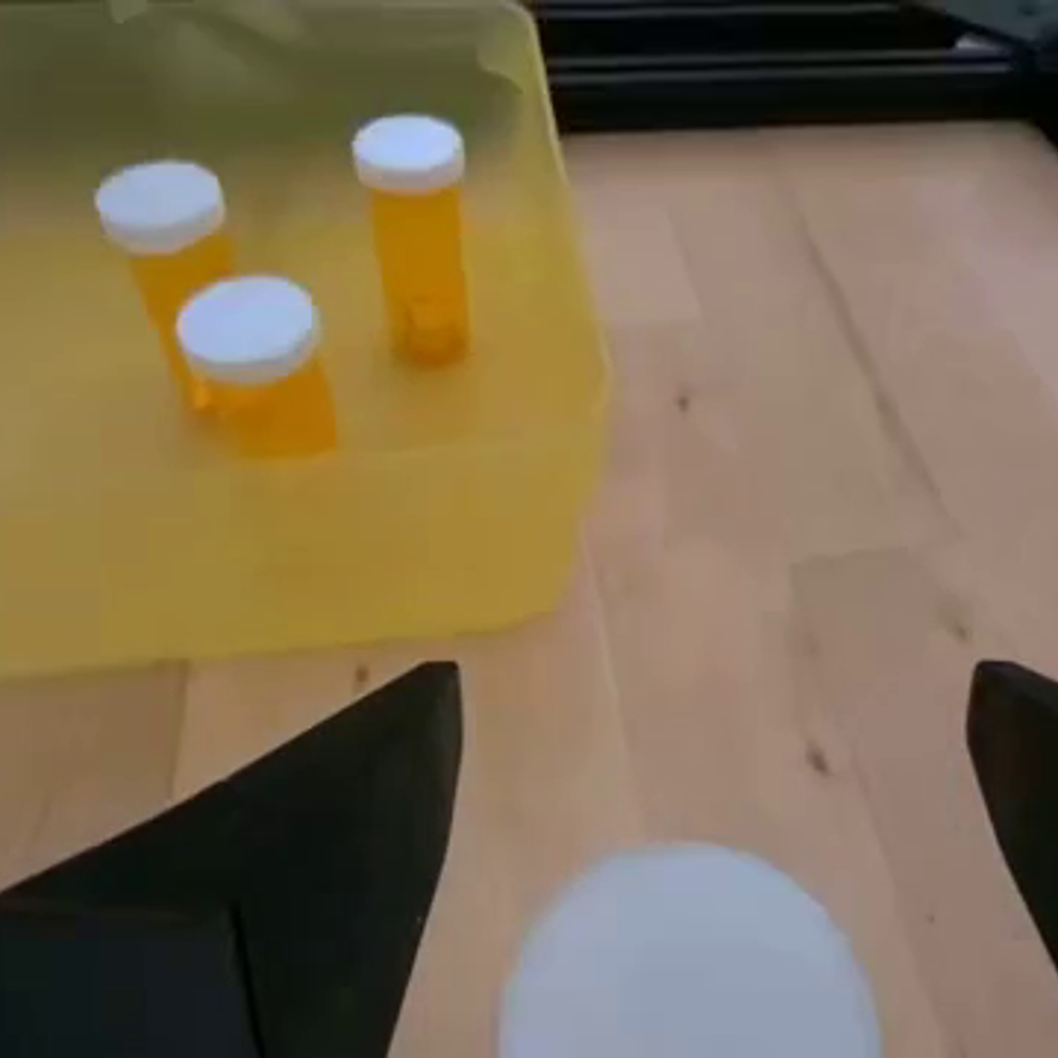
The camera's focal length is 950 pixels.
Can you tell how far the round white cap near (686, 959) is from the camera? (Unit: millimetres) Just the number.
113

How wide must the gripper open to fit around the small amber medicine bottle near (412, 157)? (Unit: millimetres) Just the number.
22

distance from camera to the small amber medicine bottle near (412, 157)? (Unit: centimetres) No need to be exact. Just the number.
23

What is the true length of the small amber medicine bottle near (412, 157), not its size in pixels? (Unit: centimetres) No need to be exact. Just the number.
7

